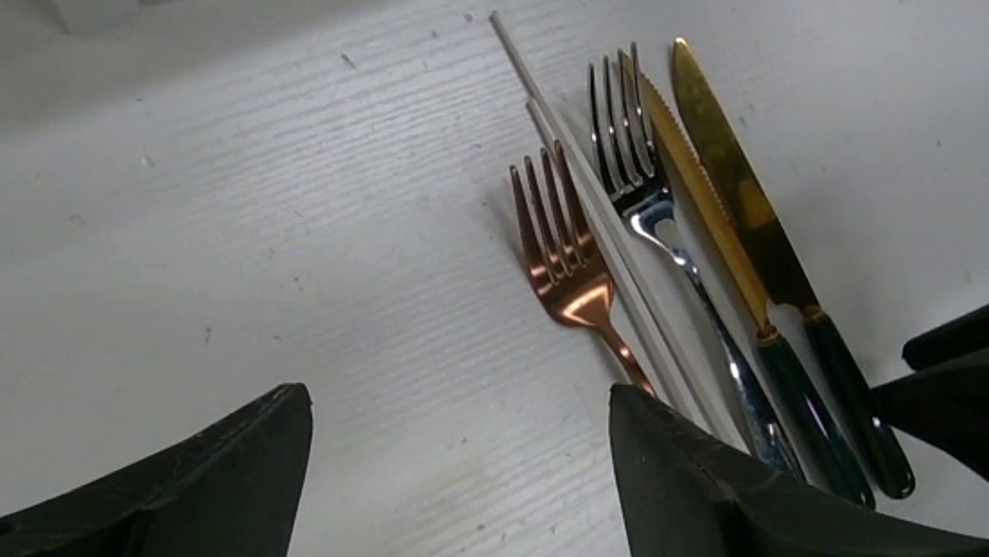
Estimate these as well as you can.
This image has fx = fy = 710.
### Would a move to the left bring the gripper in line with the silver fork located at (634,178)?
no

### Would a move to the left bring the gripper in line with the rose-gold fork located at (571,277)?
no

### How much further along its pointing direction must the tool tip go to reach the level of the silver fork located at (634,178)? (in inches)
~4.4 inches

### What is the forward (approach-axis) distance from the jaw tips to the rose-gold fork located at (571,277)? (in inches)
~3.1 inches

